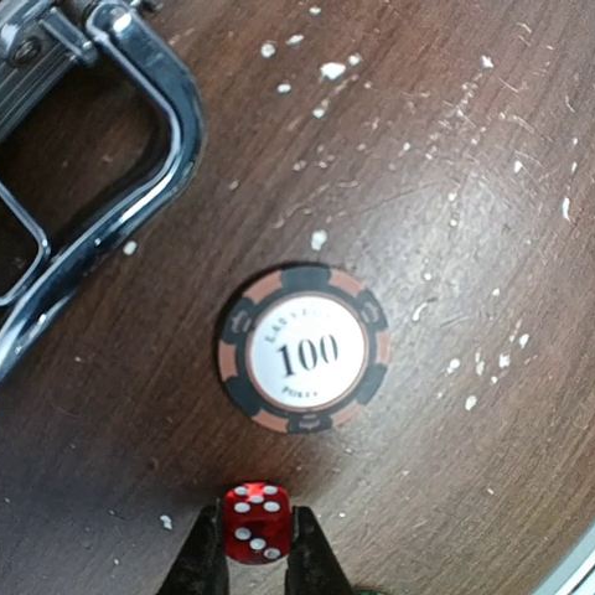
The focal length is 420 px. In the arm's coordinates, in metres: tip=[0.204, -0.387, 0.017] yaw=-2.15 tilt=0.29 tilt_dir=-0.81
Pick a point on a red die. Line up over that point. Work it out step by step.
Red die: pixel (257, 521)
Spot straight below the gripper: (257, 526)
Offset right in the image ≈ 0.000 m
Offset up in the image ≈ 0.005 m
Image right, in the arm's axes = (cos(yaw), sin(yaw)) = (cos(-2.15), sin(-2.15)) = (-0.547, -0.837)
Image up, in the arm's axes = (-sin(yaw), cos(yaw)) = (0.837, -0.547)
Move = offset right × image right + offset up × image up = 0.000 × (-0.547, -0.837) + 0.005 × (0.837, -0.547) = (0.004, -0.003) m
Target = tip + move = (0.204, -0.387) + (0.004, -0.003) = (0.208, -0.390) m
Distance to move = √(0.004² + (-0.003)²) = 0.005 m
Lined up to begin with (within 0.02 m)? 0.005 < 0.02, so yes
